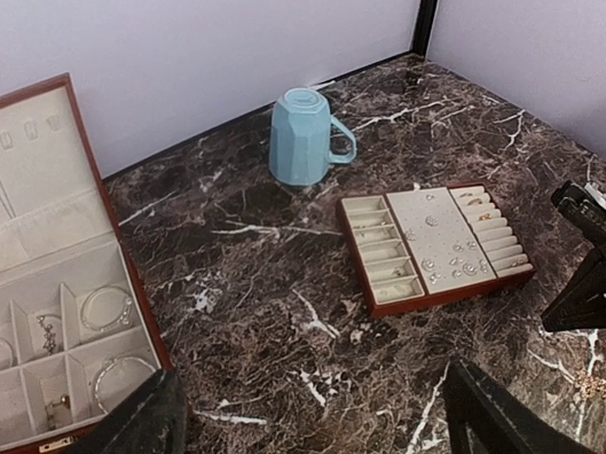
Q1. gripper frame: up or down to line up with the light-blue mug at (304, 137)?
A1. down

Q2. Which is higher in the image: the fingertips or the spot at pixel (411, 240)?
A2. the spot at pixel (411, 240)

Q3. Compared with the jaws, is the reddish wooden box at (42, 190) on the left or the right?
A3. left

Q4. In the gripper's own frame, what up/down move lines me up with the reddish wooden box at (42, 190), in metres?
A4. down by 0.050 metres

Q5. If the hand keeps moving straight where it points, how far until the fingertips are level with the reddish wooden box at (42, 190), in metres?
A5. 0.221 metres

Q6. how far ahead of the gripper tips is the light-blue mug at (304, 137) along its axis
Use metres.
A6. 0.388 metres

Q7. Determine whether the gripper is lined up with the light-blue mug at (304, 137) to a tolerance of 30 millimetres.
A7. no

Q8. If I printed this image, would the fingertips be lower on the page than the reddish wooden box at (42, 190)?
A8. yes

